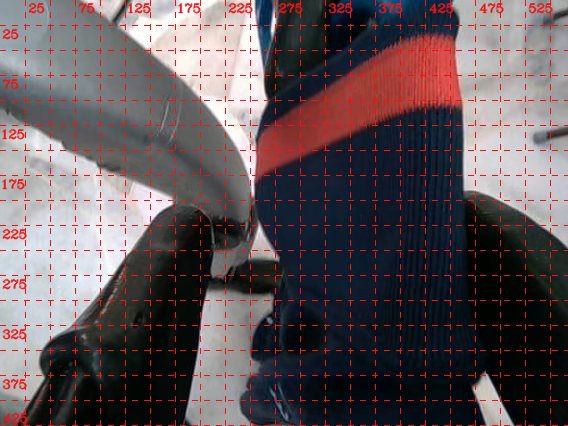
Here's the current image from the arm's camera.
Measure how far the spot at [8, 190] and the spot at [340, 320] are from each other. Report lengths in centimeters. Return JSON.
{"estimate_cm": 101.4}
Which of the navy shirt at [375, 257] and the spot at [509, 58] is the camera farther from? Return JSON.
{"estimate": "spot at [509, 58]"}
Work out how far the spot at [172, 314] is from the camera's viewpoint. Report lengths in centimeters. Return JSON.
{"estimate_cm": 6.7}
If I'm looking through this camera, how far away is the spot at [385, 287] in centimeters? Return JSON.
{"estimate_cm": 7.4}
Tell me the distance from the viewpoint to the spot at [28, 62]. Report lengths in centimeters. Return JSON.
{"estimate_cm": 23.1}
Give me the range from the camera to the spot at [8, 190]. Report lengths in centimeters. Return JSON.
{"estimate_cm": 90.2}
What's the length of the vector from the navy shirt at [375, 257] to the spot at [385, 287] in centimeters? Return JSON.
{"estimate_cm": 0.6}
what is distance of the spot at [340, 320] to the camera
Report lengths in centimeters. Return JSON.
{"estimate_cm": 8.5}
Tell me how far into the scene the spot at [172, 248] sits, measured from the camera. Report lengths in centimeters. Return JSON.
{"estimate_cm": 7.6}
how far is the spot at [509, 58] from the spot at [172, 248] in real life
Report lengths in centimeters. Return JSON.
{"estimate_cm": 119.4}
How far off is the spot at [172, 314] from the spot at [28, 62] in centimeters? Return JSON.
{"estimate_cm": 22.8}
